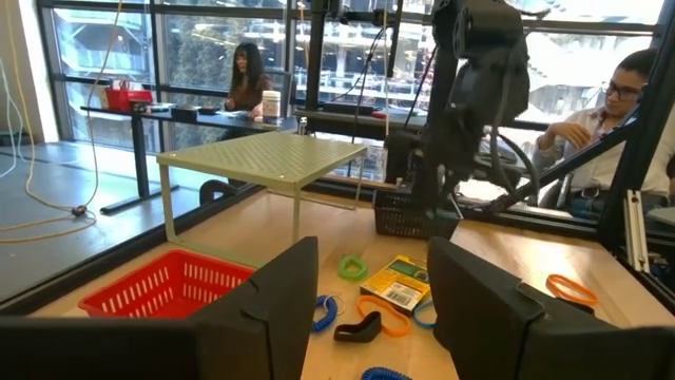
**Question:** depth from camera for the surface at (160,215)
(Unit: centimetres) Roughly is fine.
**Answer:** 253 centimetres

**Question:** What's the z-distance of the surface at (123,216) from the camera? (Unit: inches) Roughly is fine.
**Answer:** 97 inches

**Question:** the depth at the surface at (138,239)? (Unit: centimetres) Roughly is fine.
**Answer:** 48 centimetres

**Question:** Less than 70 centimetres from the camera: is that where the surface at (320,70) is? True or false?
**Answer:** false

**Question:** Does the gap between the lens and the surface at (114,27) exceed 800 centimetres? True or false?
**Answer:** false

